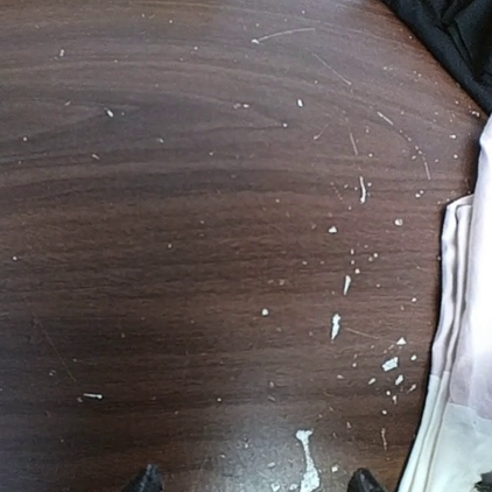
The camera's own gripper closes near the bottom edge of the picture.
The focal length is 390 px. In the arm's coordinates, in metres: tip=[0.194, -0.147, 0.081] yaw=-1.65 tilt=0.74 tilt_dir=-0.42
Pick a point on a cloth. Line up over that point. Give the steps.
Cloth: at (486, 349)
Going straight down, the gripper lands at: (208, 447)
Offset right in the picture: about 0.165 m
Offset up in the picture: about 0.041 m
Picture right, in the arm's axes = (cos(yaw), sin(yaw)) = (cos(-1.65), sin(-1.65)) = (-0.079, -0.997)
Picture up, in the arm's axes = (-sin(yaw), cos(yaw)) = (0.997, -0.079)
Move = offset right * picture right + offset up * picture up = 0.165 * (-0.079, -0.997) + 0.041 * (0.997, -0.079) = (0.028, -0.168) m
Goal = tip + move = (0.194, -0.147) + (0.028, -0.168) = (0.222, -0.315) m
Distance to move = sqrt(0.028^2 + (-0.168)^2) = 0.170 m
Lined up to begin with (within 0.02 m)? 0.170 >= 0.02, so no
